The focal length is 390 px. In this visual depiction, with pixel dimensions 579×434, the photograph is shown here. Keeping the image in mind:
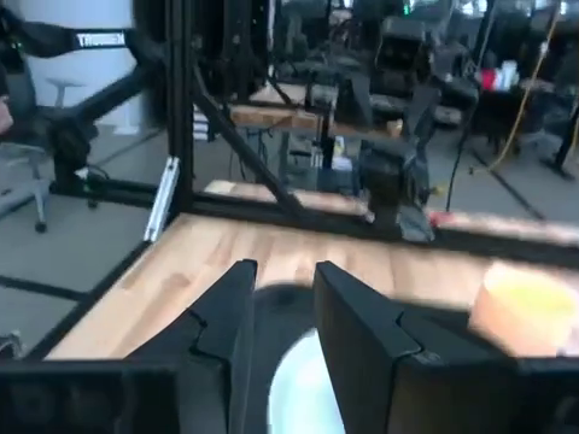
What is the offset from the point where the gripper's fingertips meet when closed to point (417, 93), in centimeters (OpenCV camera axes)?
(13.6, -15.0, 32.2)

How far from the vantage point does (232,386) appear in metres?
0.062

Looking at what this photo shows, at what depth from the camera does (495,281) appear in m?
0.446

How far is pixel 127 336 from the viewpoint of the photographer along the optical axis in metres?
0.424

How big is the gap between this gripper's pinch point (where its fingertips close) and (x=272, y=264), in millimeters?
489

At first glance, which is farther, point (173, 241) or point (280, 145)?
point (280, 145)

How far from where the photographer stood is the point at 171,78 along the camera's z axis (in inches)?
24.41

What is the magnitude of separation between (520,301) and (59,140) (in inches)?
29.06

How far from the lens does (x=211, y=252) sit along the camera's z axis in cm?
60.5

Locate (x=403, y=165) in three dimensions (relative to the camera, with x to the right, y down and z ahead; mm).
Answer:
(174, -80, 623)

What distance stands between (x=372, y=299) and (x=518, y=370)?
4.2 cm

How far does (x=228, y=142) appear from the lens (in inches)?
25.78

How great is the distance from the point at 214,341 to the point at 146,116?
4.792 metres

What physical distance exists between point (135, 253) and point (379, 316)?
564mm

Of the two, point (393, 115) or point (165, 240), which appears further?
point (165, 240)

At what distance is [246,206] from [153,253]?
0.707ft

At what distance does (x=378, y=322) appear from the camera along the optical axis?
0.073 m

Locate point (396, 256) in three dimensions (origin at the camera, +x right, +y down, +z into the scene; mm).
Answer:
(171, 63, 654)

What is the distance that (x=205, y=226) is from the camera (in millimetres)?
684

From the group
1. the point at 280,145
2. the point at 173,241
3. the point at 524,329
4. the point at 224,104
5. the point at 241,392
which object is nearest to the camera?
the point at 241,392

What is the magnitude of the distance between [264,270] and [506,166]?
14.126 feet

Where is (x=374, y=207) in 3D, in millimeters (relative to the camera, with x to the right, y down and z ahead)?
(143, -16, 684)

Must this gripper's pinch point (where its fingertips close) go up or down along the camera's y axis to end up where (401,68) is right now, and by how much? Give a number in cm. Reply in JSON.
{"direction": "up", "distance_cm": 18.3}

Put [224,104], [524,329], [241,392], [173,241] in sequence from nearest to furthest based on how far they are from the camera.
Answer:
[241,392] → [524,329] → [173,241] → [224,104]

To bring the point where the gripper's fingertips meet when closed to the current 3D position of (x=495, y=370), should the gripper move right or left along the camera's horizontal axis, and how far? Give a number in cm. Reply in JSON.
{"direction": "right", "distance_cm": 2.1}

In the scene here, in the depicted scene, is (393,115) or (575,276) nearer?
(393,115)

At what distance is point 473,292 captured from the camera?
1.912 feet
